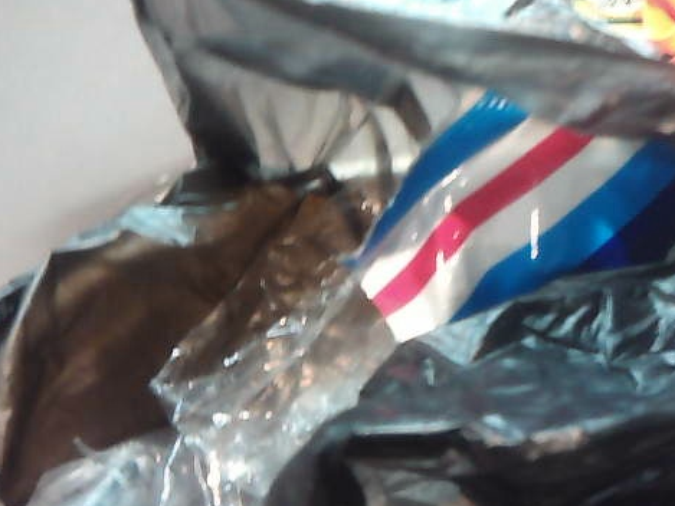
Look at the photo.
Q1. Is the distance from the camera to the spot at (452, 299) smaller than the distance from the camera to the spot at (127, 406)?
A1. Yes

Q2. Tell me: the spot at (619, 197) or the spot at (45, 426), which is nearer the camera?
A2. spot at (619, 197)

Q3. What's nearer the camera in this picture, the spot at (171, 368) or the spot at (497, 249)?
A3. spot at (497, 249)

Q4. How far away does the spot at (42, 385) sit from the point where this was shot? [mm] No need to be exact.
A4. 173

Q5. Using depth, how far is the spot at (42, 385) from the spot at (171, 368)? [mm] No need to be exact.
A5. 32

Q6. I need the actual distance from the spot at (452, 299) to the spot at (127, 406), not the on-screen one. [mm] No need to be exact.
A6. 101

